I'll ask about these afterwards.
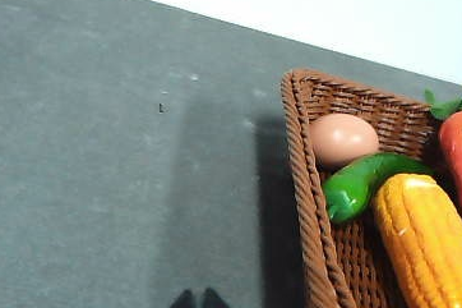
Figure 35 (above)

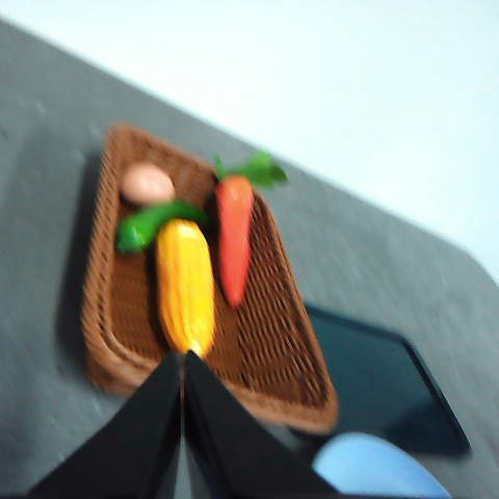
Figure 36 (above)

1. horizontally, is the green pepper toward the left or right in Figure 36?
Left.
